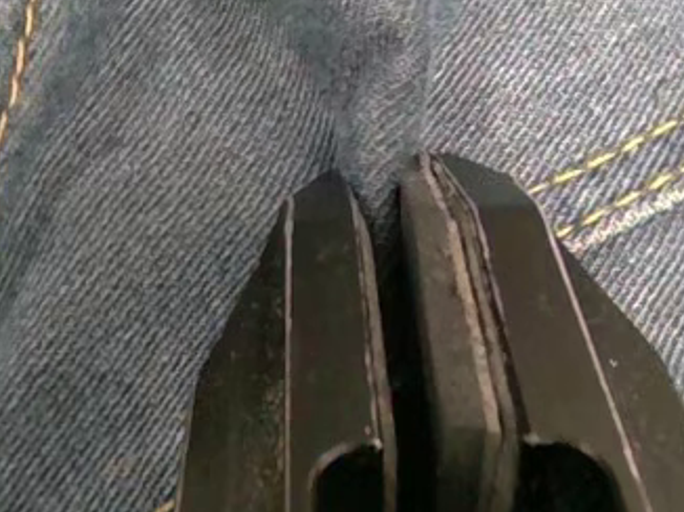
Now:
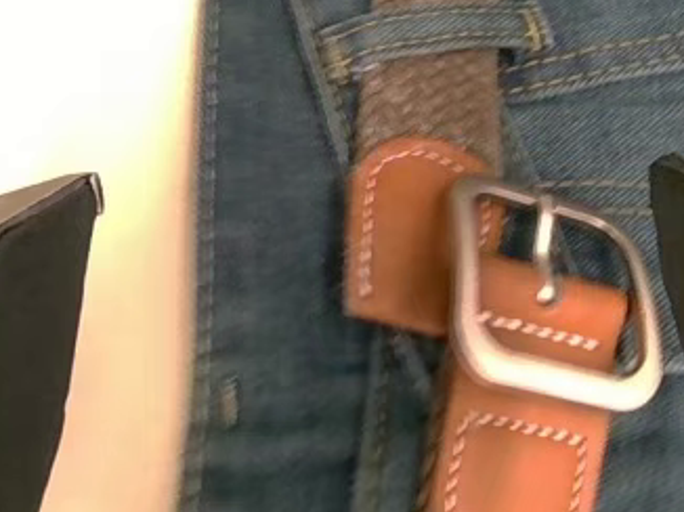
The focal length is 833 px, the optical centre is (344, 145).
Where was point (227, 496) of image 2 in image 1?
out of view
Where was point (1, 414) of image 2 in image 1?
on the gripper
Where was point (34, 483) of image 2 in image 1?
on the gripper
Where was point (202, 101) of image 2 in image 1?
out of view
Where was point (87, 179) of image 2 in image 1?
out of view
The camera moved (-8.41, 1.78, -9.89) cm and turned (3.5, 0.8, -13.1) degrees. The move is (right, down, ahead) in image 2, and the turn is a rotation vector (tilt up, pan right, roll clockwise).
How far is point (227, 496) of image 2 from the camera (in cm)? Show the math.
Match in image 1: out of view, so can't triangulate
Depth by eye ≈ 13.7 cm
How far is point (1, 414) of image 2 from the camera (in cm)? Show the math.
Match in image 1: it moves with the camera, so can't triangulate
Depth by eye ≈ 7.2 cm
